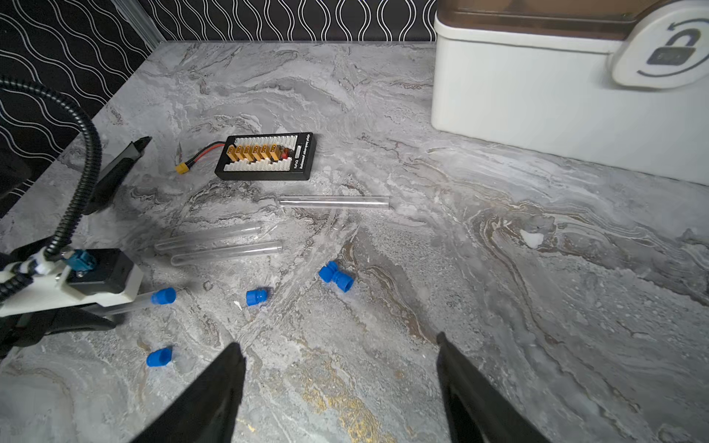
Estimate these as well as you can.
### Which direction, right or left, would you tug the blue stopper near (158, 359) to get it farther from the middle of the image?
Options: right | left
left

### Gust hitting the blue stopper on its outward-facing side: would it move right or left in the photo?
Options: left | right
right

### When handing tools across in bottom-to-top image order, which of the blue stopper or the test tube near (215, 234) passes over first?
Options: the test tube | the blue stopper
the blue stopper

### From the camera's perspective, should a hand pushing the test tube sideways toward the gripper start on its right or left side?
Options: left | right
left

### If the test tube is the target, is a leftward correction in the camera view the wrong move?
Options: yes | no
no

